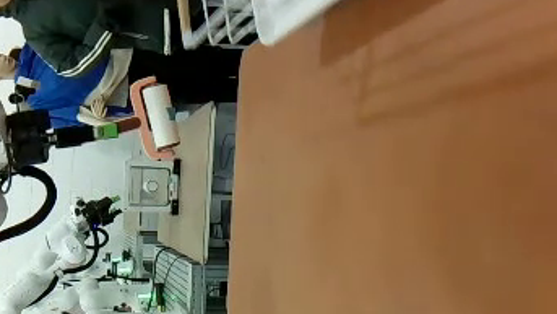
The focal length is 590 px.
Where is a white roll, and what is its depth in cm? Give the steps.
Location: (166, 132)
Opposite edges: (153, 87), (168, 147)
Apparent size = sqrt((168 - 153)^2 + (147 - 87)^2) = 62 px
True size: about 10.7 cm
Depth = focal length * true size / apparent size = 590 * 10.7 / 62 = 101.8 cm
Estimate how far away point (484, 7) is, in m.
0.525
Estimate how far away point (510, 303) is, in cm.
47.5
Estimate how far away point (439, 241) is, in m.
0.596
